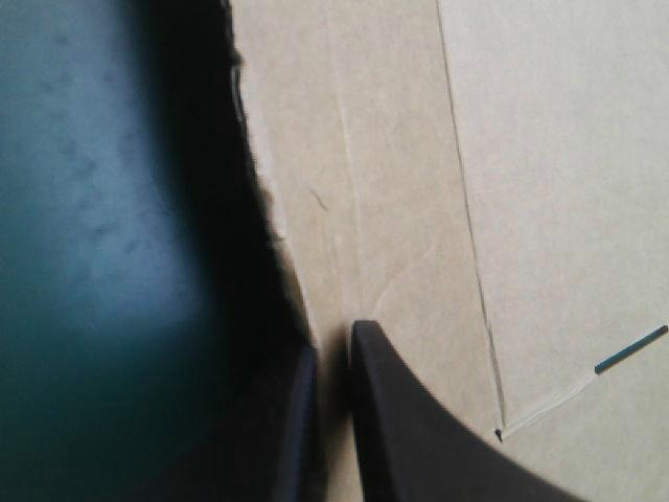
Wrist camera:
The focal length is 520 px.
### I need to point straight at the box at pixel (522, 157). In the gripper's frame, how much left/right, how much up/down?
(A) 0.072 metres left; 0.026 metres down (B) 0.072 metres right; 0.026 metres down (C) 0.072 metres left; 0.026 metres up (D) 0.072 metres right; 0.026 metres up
D

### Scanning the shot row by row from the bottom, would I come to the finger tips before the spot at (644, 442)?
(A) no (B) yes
A

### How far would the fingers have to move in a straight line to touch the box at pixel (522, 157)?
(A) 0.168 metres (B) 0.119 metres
B

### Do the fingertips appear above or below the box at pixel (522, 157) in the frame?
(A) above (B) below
B

